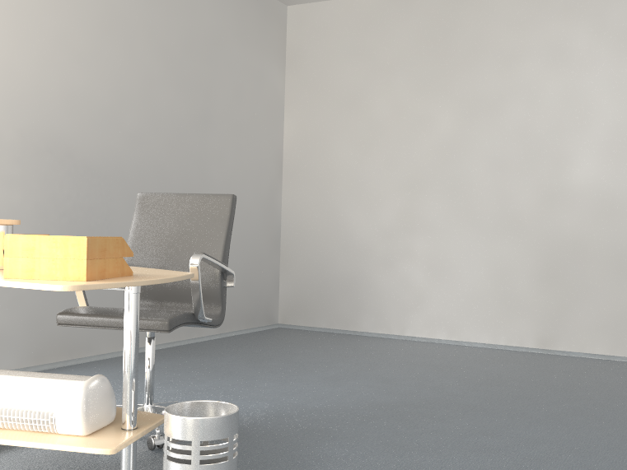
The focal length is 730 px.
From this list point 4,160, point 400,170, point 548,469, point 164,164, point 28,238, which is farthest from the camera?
point 400,170

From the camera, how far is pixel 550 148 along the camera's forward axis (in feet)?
18.5

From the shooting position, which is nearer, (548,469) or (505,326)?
(548,469)

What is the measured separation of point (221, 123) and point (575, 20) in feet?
9.50

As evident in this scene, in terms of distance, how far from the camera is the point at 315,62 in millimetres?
6705

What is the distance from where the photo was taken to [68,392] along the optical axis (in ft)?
6.77

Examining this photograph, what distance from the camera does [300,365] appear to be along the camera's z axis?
191 inches

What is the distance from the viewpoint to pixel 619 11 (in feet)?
17.8

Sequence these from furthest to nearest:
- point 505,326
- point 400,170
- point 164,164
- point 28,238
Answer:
point 400,170, point 505,326, point 164,164, point 28,238

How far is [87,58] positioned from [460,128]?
9.65 feet

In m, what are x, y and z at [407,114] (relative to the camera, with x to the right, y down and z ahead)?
(0.81, -1.03, 6.25)

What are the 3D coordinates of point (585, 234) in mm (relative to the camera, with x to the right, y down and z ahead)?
(2084, -7, 5514)

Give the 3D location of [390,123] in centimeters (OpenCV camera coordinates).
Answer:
(67, -96, 633)

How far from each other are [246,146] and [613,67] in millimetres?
3012

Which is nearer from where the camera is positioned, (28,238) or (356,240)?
(28,238)

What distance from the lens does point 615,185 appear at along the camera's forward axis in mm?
5413

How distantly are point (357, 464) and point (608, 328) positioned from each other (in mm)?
3372

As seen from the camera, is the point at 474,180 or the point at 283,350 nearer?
the point at 283,350

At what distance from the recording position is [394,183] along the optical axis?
20.7 feet

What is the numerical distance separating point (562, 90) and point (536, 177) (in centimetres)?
70

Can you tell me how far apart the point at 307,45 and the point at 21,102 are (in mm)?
3063

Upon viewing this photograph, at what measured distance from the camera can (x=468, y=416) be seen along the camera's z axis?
354cm

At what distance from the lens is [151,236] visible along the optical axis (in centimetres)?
339
